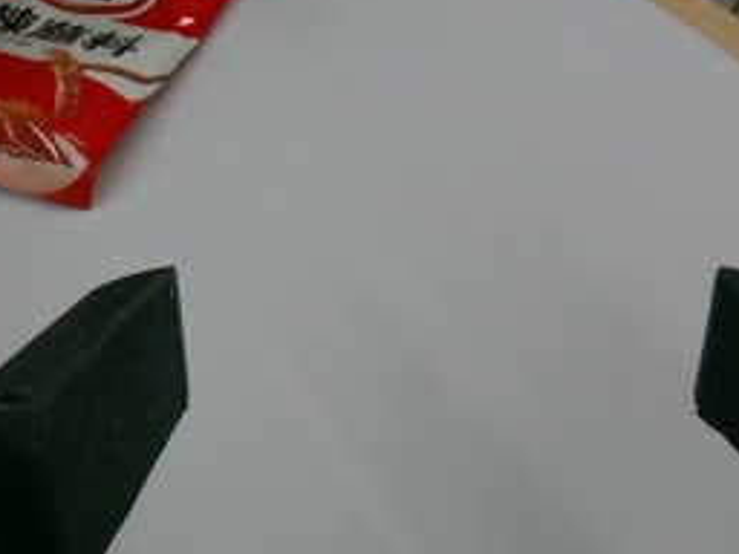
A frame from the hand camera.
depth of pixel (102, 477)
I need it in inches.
2.9 inches
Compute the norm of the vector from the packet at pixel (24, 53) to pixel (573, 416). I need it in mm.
293 millimetres
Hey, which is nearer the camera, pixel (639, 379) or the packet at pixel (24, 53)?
pixel (639, 379)
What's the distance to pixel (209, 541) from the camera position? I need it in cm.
20.0 centimetres
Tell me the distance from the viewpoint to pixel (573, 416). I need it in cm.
23.6 centimetres
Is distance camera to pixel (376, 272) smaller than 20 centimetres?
no
